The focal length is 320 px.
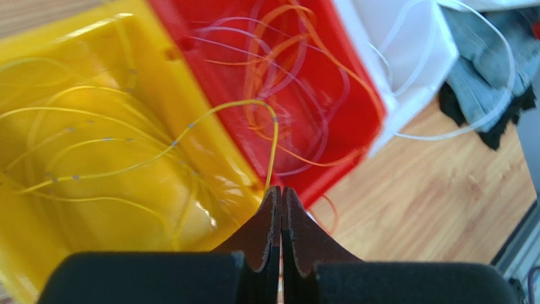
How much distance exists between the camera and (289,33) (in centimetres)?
25.4

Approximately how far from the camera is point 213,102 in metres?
0.180

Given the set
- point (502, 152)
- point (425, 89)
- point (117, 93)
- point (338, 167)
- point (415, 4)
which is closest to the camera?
point (117, 93)

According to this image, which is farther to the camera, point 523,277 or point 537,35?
point 523,277

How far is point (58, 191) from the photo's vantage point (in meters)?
0.207

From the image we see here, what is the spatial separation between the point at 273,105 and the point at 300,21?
7.6 centimetres

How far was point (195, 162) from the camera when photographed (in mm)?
230

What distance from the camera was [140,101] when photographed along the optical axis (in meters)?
0.233

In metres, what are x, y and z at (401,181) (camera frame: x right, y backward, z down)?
(0.154, -0.364, 0.034)

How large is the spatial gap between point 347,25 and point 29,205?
24.2 centimetres

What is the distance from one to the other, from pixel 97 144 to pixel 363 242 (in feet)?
0.863

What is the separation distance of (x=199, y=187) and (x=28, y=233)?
0.107 m

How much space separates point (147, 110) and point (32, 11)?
0.092 m

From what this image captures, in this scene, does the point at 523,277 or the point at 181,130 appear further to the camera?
the point at 523,277

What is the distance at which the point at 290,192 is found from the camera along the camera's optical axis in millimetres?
135

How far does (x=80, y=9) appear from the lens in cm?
22.4

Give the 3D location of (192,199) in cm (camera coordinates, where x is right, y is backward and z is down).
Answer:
(-5.9, -24.6, 3.6)

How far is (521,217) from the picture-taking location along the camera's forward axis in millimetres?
493

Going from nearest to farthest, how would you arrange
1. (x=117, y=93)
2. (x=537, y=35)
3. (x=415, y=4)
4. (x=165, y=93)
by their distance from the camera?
(x=165, y=93)
(x=117, y=93)
(x=415, y=4)
(x=537, y=35)

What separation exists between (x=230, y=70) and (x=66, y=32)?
132mm

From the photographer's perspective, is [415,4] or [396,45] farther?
[396,45]

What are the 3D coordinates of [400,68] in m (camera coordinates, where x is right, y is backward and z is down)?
(0.141, -0.335, -0.090)

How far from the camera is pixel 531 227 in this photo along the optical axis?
51.7cm
